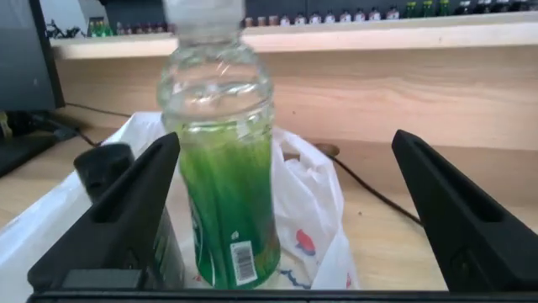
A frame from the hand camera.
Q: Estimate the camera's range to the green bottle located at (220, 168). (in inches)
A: ~7 in
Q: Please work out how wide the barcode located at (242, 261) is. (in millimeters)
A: ~16 mm
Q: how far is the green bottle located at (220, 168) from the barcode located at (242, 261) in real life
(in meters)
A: ~0.08 m
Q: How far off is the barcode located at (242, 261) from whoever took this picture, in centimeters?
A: ~21 cm
